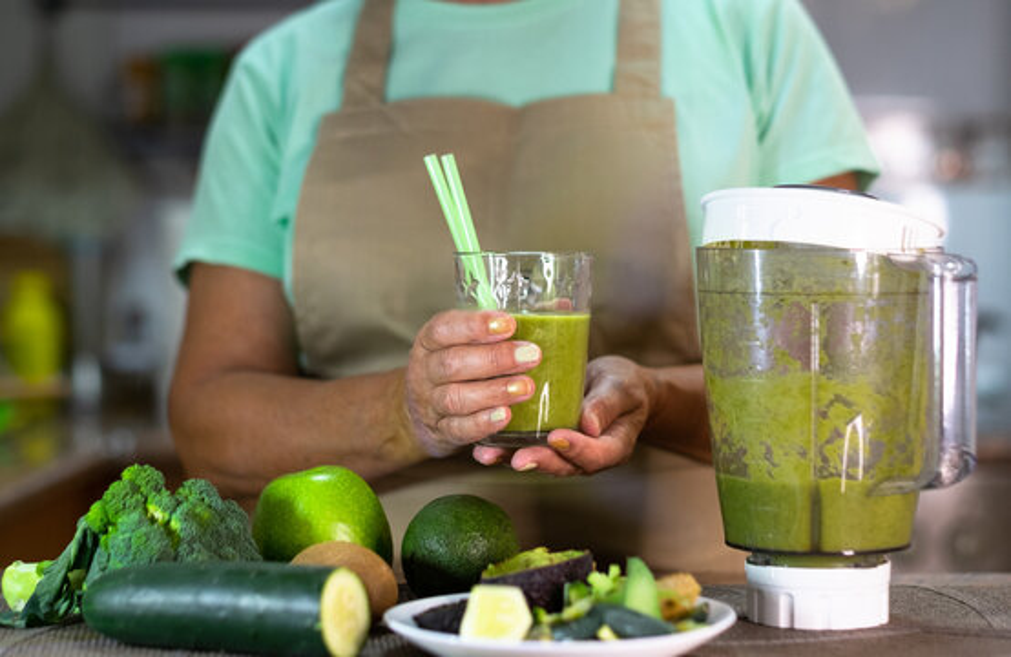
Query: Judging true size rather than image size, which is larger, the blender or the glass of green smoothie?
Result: The blender
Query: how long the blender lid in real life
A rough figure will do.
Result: Approximately 133 mm
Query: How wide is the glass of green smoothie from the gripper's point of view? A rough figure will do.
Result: Approximately 76 mm
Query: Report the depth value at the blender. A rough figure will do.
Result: Approximately 1103 mm
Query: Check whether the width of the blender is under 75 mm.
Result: No
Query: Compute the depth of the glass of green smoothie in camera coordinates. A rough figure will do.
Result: Approximately 1200 mm
